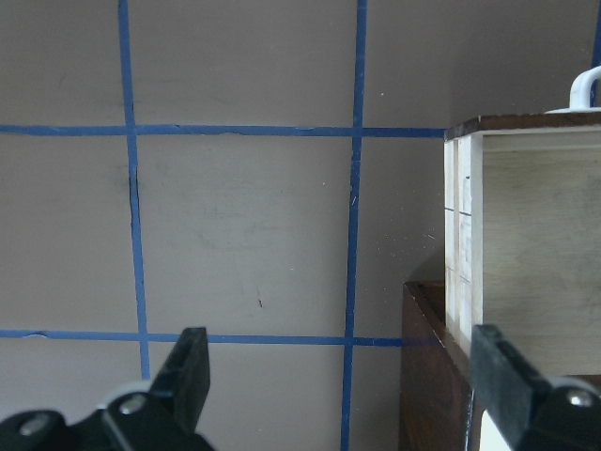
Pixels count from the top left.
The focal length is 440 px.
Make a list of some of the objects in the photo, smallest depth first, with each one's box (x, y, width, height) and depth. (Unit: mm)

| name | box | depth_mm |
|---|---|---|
| wooden drawer | [444, 114, 157, 260] | 352 |
| brown wooden box | [399, 282, 85, 169] | 355 |

